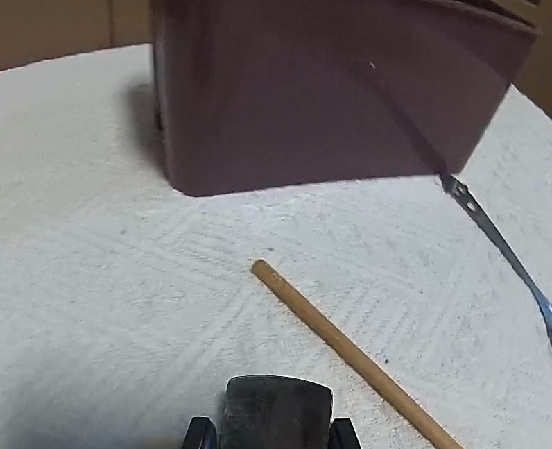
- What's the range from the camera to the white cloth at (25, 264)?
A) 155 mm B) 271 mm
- A) 155 mm
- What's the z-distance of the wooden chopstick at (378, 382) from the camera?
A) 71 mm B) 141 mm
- B) 141 mm
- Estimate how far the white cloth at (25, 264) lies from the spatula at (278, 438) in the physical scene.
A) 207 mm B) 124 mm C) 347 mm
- B) 124 mm
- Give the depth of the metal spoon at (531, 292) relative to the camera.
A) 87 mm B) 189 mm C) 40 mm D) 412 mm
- B) 189 mm
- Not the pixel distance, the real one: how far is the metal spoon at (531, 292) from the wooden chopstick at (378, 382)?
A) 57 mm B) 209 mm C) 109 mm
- C) 109 mm
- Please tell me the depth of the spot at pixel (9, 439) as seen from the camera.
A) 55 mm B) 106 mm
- B) 106 mm
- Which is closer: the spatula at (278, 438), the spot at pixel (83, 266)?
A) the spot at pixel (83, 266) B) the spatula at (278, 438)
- B) the spatula at (278, 438)
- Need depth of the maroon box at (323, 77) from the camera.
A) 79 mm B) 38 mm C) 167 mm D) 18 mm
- C) 167 mm
